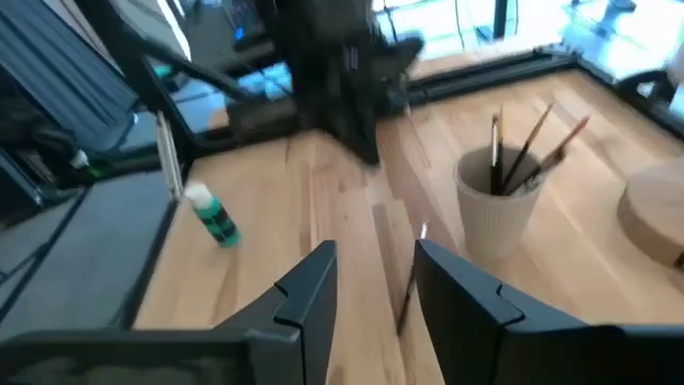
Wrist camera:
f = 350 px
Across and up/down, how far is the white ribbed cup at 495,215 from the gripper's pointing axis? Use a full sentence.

In the end effector's frame, pointing the fingers straight at the white ribbed cup at 495,215 calls for a shift of 5.0 inches to the right and 3.1 inches down.

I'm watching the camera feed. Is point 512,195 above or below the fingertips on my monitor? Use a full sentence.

In the photo, point 512,195 is above the fingertips.

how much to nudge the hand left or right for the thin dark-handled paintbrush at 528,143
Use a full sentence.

The lateral shift required before the jaws line up with the thin dark-handled paintbrush at 528,143 is 6.5 inches to the right.

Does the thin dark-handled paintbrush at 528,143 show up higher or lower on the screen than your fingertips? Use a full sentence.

The thin dark-handled paintbrush at 528,143 is higher in the image.

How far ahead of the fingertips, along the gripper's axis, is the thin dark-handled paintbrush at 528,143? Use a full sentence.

The along-axis distance from the fingertips to the thin dark-handled paintbrush at 528,143 works out to 9.2 inches.

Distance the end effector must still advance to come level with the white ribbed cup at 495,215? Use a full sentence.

Measured along the approach axis, the fingertips are short of the white ribbed cup at 495,215 by 7.9 inches.

